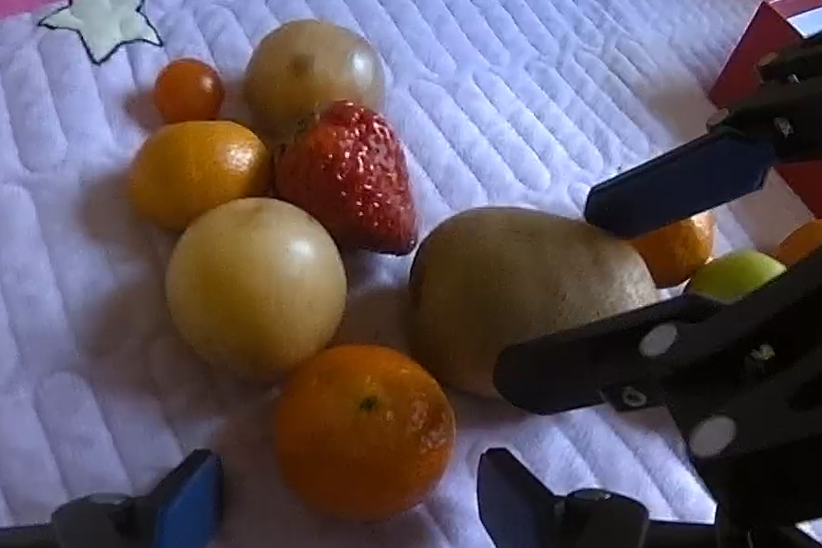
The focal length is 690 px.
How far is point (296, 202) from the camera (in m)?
0.175
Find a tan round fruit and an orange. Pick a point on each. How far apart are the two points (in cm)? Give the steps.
Tan round fruit: at (254, 277), depth ≈ 15.4 cm
Orange: at (367, 423), depth ≈ 14.4 cm
Difference across the image ≈ 4.0 cm
Depth difference = 15.4 − 14.4 = 1.0 cm
Distance = √(difference across the image² + depth difference²) = √(4.0² + 1.0²) = 4.1 cm
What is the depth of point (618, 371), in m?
0.119
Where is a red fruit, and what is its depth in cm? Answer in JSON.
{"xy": [341, 169], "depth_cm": 17.1}
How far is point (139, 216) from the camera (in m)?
0.187
